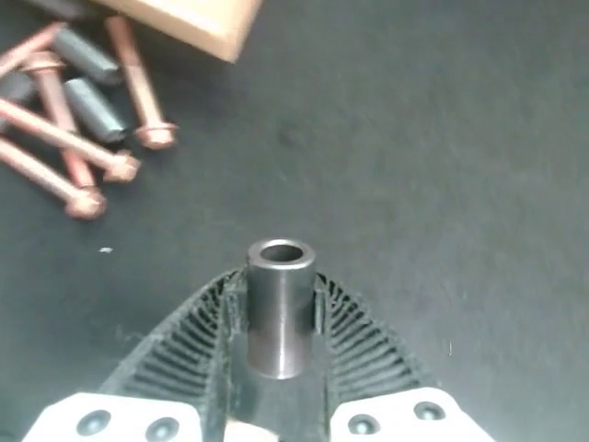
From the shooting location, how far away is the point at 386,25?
0.253m

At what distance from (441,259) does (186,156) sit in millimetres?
170

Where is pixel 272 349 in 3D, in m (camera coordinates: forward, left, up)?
(0.127, 0.010, -0.039)

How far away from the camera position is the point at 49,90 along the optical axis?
231 millimetres

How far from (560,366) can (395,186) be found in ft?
0.538

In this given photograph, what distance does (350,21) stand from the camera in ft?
0.823

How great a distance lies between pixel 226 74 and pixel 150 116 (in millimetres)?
51

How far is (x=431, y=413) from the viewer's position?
3.14 inches

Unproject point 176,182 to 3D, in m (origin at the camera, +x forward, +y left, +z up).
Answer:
(0.248, 0.076, 0.023)

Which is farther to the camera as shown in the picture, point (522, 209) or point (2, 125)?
point (522, 209)

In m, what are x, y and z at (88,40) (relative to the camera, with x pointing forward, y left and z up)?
(0.235, 0.122, 0.102)

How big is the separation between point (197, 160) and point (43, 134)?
0.082m

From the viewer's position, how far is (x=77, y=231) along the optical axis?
24.4 centimetres

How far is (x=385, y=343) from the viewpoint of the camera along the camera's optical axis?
0.098 metres

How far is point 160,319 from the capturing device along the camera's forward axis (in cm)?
25.1

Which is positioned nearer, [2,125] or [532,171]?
[2,125]

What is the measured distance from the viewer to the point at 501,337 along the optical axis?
271mm

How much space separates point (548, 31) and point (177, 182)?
0.822 ft

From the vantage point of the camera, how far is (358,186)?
0.257 metres

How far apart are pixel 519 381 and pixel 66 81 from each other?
1.101 ft

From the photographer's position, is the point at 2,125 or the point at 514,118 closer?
the point at 2,125
